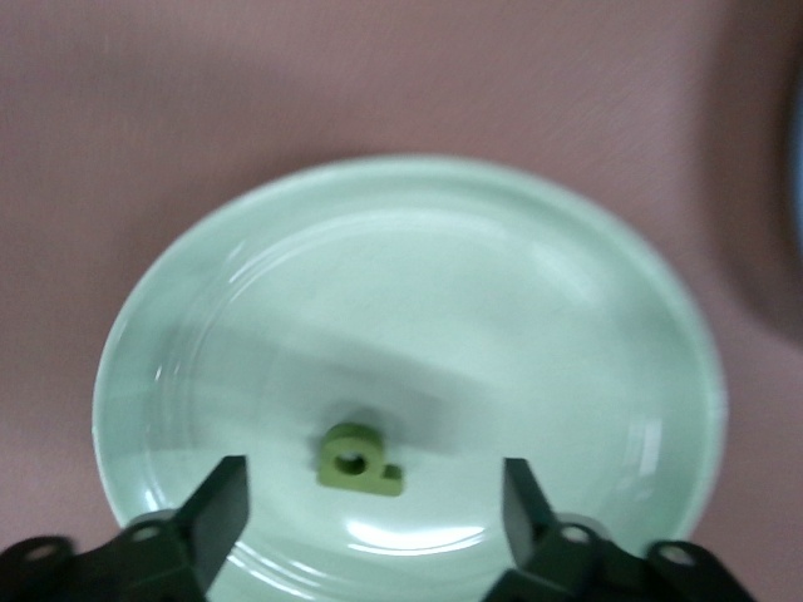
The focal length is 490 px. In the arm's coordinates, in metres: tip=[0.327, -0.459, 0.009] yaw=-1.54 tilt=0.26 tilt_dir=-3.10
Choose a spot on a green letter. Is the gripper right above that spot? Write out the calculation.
Green letter: pixel (358, 457)
Spot straight below the gripper: (375, 478)
Error right in the image ≈ -0.007 m
Error up in the image ≈ 0.004 m
Image right, in the arm's axes = (cos(yaw), sin(yaw)) = (cos(-1.54), sin(-1.54)) = (0.031, -1.000)
Image up, in the arm's axes = (-sin(yaw), cos(yaw)) = (1.000, 0.031)
Move = error right · image right + error up · image up = -0.007 · (0.031, -1.000) + 0.004 · (1.000, 0.031) = (0.004, 0.007) m
New position = tip + move = (0.327, -0.459) + (0.004, 0.007) = (0.331, -0.452) m
Length of the move = √(0.004² + 0.007²) = 0.008 m
Lined up (within 0.02 m)? 0.008 < 0.02, so yes
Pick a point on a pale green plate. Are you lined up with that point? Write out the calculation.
Pale green plate: pixel (414, 275)
Spot straight below the gripper: (375, 478)
Error right in the image ≈ 0.015 m
Error up in the image ≈ 0.072 m
Image right, in the arm's axes = (cos(yaw), sin(yaw)) = (cos(-1.54), sin(-1.54)) = (0.031, -1.000)
Image up, in the arm's axes = (-sin(yaw), cos(yaw)) = (1.000, 0.031)
Move = error right · image right + error up · image up = 0.015 · (0.031, -1.000) + 0.072 · (1.000, 0.031) = (0.072, -0.013) m
New position = tip + move = (0.327, -0.459) + (0.072, -0.013) = (0.399, -0.472) m
Length of the move = √(0.072² + (-0.013)²) = 0.073 m
Lined up (within 0.02 m)? 0.073 ≥ 0.02, so no
